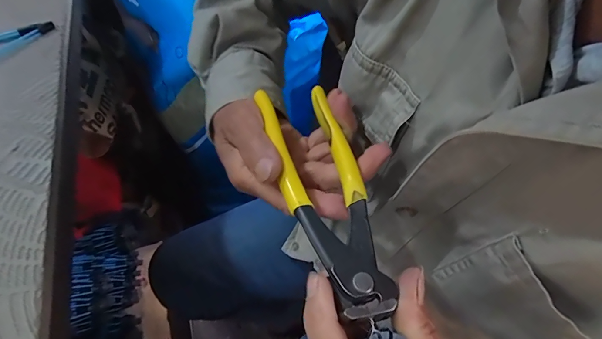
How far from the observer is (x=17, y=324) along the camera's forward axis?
23.8 centimetres

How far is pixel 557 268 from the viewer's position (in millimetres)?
171

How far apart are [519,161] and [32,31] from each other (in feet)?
1.54

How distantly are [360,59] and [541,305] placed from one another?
171 millimetres

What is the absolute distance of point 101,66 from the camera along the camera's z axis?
648 millimetres

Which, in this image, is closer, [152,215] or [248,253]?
[248,253]

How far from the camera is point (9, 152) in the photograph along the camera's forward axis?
12.10 inches

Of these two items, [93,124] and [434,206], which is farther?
[93,124]

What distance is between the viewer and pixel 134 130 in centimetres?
105.4

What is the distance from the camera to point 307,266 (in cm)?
48.1

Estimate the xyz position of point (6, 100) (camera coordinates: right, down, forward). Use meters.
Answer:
(-0.280, -0.066, 0.331)

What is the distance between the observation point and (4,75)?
348 mm

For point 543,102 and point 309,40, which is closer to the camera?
point 543,102

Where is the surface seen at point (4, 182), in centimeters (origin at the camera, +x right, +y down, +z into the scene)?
(-24.9, 1.1, 29.3)

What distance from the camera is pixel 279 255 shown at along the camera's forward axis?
1.590ft

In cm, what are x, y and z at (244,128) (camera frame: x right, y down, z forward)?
(-3.6, -2.6, 22.0)

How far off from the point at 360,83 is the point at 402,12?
52mm

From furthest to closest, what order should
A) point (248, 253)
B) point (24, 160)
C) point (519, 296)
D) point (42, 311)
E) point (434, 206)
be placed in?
point (248, 253), point (24, 160), point (42, 311), point (434, 206), point (519, 296)

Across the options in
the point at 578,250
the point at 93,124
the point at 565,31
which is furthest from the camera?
the point at 93,124

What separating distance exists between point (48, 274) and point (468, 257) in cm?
29.6

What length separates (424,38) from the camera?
0.20m

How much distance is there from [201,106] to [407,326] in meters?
0.57

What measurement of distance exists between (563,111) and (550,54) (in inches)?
0.95
